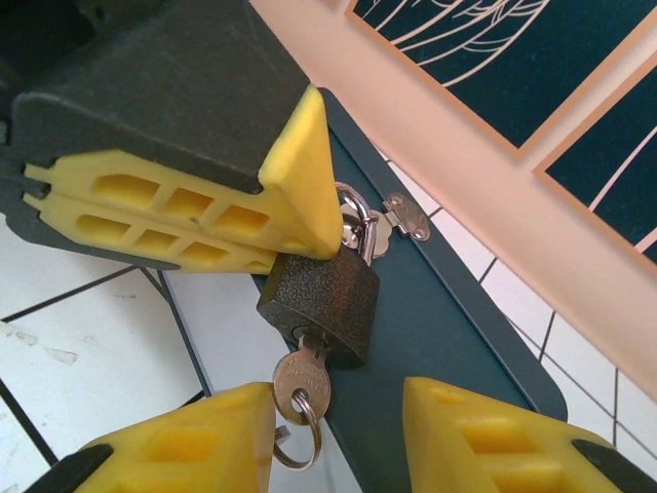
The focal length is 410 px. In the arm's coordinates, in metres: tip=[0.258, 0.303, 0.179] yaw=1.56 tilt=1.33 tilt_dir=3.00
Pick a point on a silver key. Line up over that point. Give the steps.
Silver key: pixel (301, 382)
Where the gripper would land: (321, 415)
Gap right in the picture ≈ -0.007 m
Gap up in the picture ≈ 0.006 m
Picture right, in the arm's axes = (cos(yaw), sin(yaw)) = (cos(1.56), sin(1.56)) = (0.011, 1.000)
Picture up, in the arm's axes = (-sin(yaw), cos(yaw)) = (-1.000, 0.011)
Move = gap right × picture right + gap up × picture up = -0.007 × (0.011, 1.000) + 0.006 × (-1.000, 0.011) = (-0.006, -0.007) m
Target = tip + move = (0.258, 0.303) + (-0.006, -0.007) = (0.252, 0.296) m
Length of the move = √((-0.006)² + (-0.007)²) = 0.009 m
Lined up already (within 0.02 m)? 0.009 < 0.02, so yes
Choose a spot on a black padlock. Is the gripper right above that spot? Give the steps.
Black padlock: pixel (320, 300)
Where the gripper would land: (321, 415)
Gap right in the picture ≈ -0.008 m
Gap up in the picture ≈ 0.021 m
Picture right, in the arm's axes = (cos(yaw), sin(yaw)) = (cos(1.56), sin(1.56)) = (0.011, 1.000)
Picture up, in the arm's axes = (-sin(yaw), cos(yaw)) = (-1.000, 0.011)
Move = gap right × picture right + gap up × picture up = -0.008 × (0.011, 1.000) + 0.021 × (-1.000, 0.011) = (-0.021, -0.008) m
Target = tip + move = (0.258, 0.303) + (-0.021, -0.008) = (0.237, 0.295) m
Length of the move = √((-0.021)² + (-0.008)²) = 0.022 m
Lined up (within 0.02 m)? 0.022 ≥ 0.02, so no
